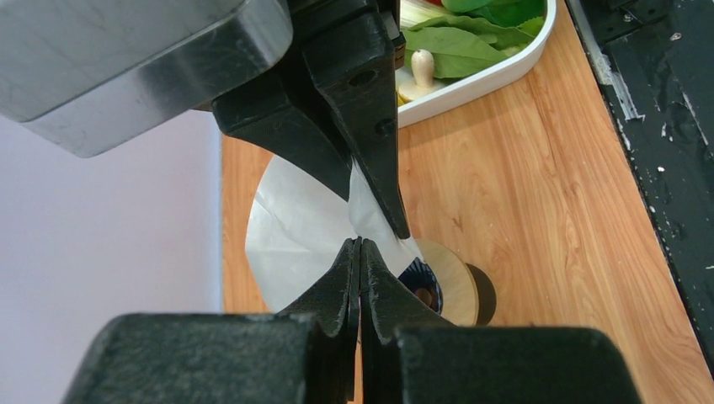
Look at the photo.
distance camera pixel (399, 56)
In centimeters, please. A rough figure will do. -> ~15 cm
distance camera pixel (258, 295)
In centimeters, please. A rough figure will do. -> ~68 cm
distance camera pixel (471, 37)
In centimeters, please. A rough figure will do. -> ~46 cm
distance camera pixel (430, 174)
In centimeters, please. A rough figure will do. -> ~53 cm
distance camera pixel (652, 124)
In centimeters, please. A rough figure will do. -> ~39 cm
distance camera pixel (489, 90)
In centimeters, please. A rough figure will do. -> ~49 cm
